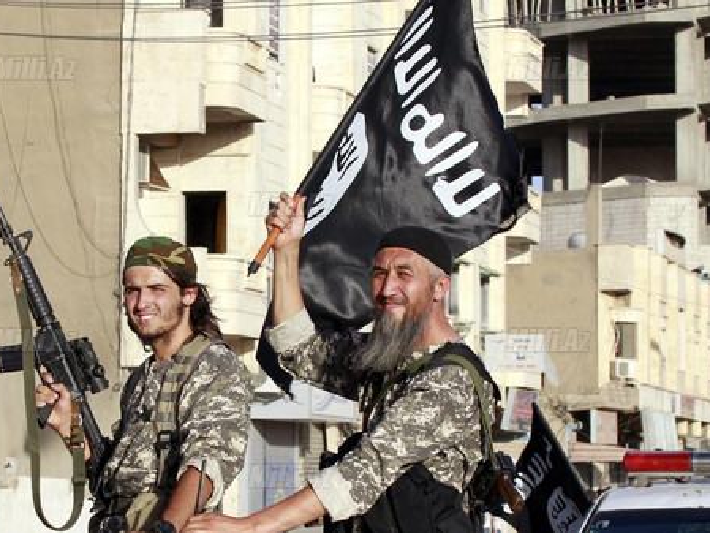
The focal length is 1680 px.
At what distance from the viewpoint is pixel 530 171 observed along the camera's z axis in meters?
68.1

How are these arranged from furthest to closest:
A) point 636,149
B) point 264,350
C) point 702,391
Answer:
point 636,149 > point 702,391 > point 264,350

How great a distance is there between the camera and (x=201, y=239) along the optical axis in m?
27.2

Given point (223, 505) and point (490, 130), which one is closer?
point (490, 130)

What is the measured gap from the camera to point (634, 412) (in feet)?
152

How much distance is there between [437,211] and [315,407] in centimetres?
1912

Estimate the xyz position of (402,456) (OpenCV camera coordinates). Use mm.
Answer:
(137, 549, 4866)

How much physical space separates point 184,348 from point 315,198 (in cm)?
200

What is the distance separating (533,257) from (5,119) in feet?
82.7

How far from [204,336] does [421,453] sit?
43.9 inches

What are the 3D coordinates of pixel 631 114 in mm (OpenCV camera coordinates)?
(9885, -5423, 59916)

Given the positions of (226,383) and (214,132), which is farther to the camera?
(214,132)

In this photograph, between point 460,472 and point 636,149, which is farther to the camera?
point 636,149

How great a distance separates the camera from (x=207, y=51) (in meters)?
24.5

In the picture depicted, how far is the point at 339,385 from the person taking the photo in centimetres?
574

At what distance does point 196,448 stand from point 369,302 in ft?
6.35

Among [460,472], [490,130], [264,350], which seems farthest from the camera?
[490,130]

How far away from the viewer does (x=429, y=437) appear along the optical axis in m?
4.94

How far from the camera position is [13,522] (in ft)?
75.3

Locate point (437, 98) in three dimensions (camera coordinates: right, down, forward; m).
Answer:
(0.38, -0.78, 7.79)

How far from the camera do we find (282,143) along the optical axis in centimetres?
2710

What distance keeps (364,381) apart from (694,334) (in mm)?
50165

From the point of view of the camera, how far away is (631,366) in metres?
45.0
